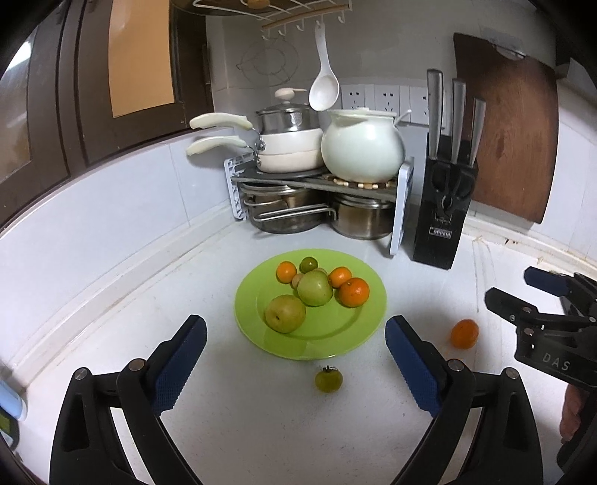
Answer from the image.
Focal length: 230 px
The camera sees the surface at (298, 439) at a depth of 7 in.
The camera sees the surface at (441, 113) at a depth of 9 in.
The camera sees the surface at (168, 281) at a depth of 16 in.
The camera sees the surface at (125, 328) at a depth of 12 in.
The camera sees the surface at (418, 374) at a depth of 3 in.
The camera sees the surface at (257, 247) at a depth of 19 in.
